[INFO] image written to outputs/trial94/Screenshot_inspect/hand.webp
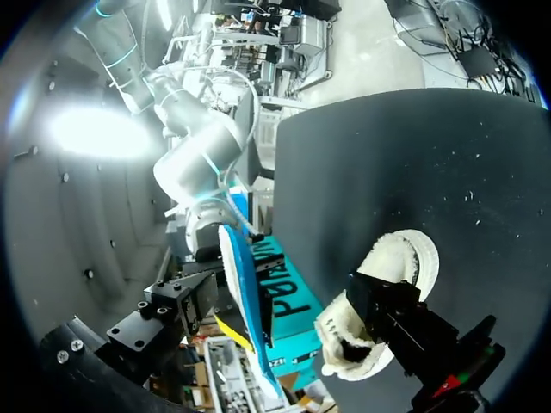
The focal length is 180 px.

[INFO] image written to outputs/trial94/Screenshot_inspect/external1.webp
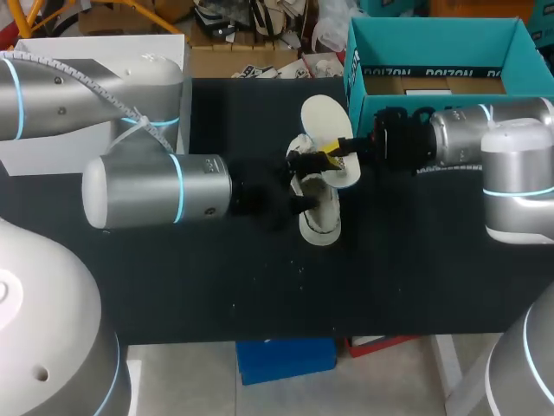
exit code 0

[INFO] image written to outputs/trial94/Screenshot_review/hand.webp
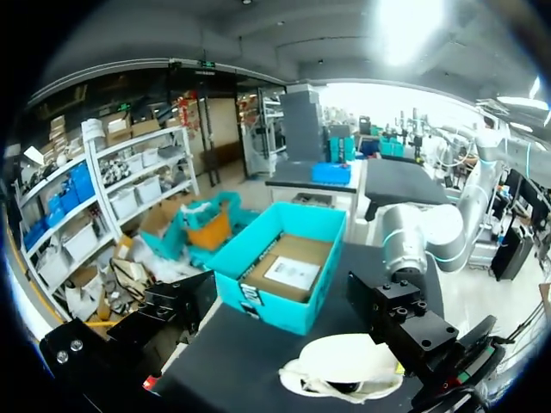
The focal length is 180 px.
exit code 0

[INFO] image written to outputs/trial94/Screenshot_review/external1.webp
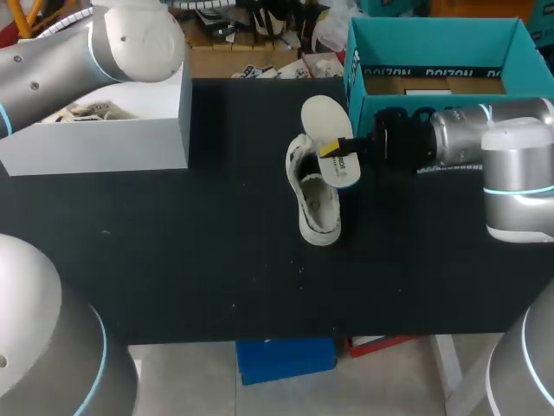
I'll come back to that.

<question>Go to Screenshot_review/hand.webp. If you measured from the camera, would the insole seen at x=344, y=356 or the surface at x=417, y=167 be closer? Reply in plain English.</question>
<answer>The insole seen at x=344, y=356 is in front.</answer>
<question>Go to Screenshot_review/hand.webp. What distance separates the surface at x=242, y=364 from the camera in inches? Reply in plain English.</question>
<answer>13 in from the camera.</answer>
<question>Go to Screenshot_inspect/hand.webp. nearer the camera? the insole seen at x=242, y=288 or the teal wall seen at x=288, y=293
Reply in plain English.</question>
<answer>The insole is the nearer one.</answer>
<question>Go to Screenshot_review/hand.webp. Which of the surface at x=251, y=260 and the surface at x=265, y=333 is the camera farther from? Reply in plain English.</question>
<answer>The surface at x=251, y=260 is farther.</answer>
